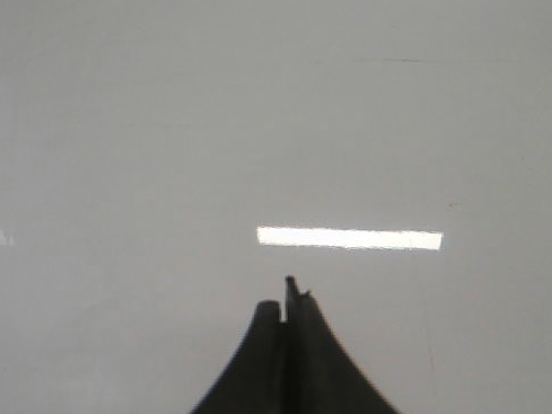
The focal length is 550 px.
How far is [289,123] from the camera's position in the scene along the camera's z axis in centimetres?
37.6

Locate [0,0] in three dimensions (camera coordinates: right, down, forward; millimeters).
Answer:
(-200, -150, 404)

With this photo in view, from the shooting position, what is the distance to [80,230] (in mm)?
372

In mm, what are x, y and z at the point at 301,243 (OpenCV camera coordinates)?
(17, 23, 362)

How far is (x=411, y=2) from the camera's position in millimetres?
384

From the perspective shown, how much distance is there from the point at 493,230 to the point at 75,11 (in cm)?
32.6

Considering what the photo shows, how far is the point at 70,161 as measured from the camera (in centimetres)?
38.0

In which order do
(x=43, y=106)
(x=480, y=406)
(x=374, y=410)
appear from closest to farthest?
(x=374, y=410)
(x=480, y=406)
(x=43, y=106)

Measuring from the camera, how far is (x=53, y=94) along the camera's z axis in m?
0.389

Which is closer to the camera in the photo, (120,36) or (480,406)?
(480,406)

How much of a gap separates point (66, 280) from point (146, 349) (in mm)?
70

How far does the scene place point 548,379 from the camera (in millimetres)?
340

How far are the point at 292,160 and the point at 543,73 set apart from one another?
177 millimetres

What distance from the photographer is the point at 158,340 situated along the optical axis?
14.11 inches

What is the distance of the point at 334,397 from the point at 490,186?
314mm

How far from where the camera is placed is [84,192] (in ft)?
1.235

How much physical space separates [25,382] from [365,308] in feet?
0.722

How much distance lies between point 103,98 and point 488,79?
10.36 inches

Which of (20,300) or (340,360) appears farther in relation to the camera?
(20,300)

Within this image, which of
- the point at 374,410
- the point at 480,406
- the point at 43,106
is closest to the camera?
the point at 374,410

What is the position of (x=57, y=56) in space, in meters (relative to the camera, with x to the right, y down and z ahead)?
(-0.155, -0.106, 0.394)

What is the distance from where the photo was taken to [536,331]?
0.345m
